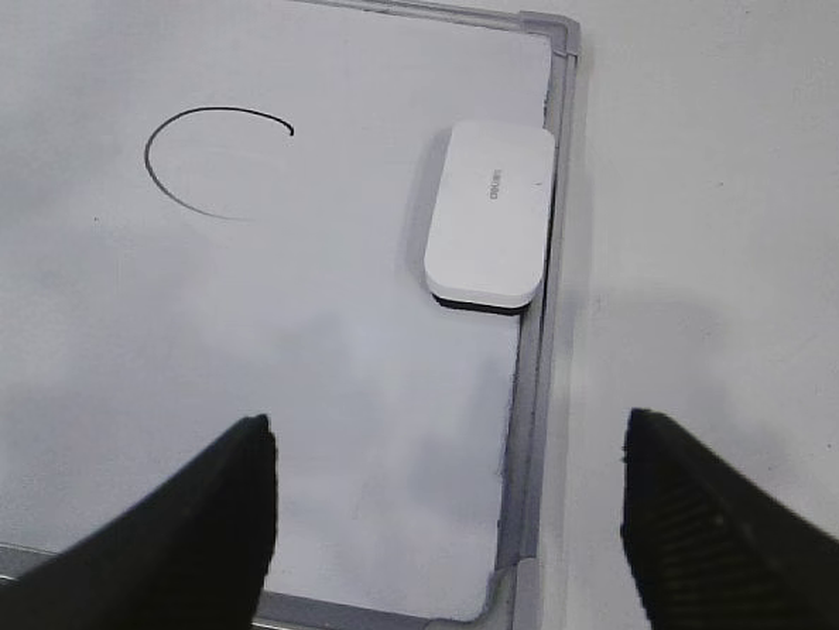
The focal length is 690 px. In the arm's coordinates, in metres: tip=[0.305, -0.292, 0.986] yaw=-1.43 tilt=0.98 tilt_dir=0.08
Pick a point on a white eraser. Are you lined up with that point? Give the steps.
White eraser: pixel (485, 260)
Going straight down, the gripper lands at: (402, 613)
Error right in the image ≈ 0.038 m
Error up in the image ≈ 0.166 m
Image right, in the arm's axes = (cos(yaw), sin(yaw)) = (cos(-1.43), sin(-1.43)) = (0.140, -0.990)
Image up, in the arm's axes = (-sin(yaw), cos(yaw)) = (0.990, 0.140)
Move = error right × image right + error up × image up = 0.038 × (0.140, -0.990) + 0.166 × (0.990, 0.140) = (0.170, -0.014) m
Goal = tip + move = (0.305, -0.292) + (0.170, -0.014) = (0.475, -0.306) m
Length of the move = √(0.170² + (-0.014)²) = 0.171 m
Lined up (within 0.02 m)? 0.171 ≥ 0.02, so no
